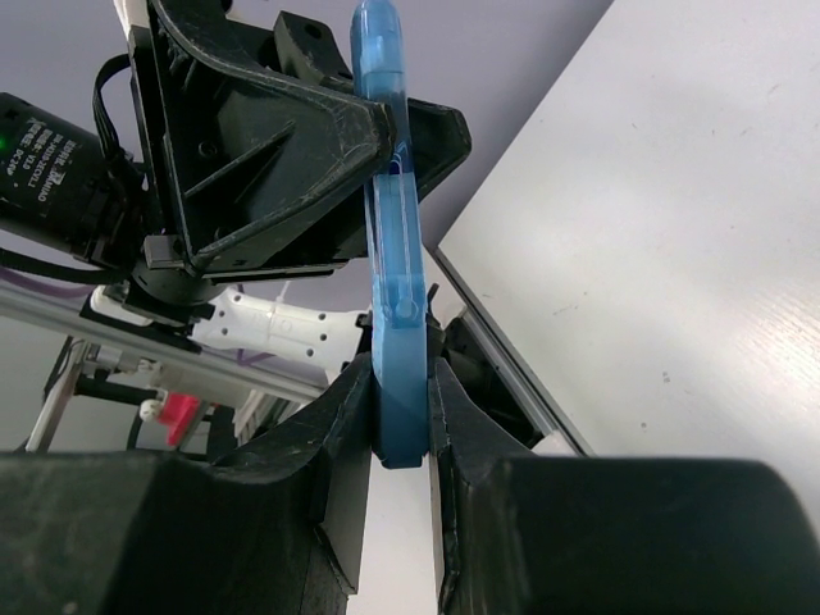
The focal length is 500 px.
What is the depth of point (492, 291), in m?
0.58
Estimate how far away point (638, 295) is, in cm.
42.8
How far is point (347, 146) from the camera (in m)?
0.12
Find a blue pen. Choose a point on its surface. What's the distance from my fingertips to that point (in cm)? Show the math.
Where the fingertips would meet: pixel (401, 368), depth ≈ 14.9 cm
Blue pen: pixel (391, 199), depth ≈ 12.3 cm
Ahead = object depth − fingertip depth = 12.3 − 14.9 = -2.6 cm
Right of the fingertips ≈ -0.1 cm
Down from the fingertips ≈ -4.5 cm
Total distance = √(ahead² + right² + down²) = √((-2.6)² + (-0.1)² + (-4.5)²) = 5.2 cm
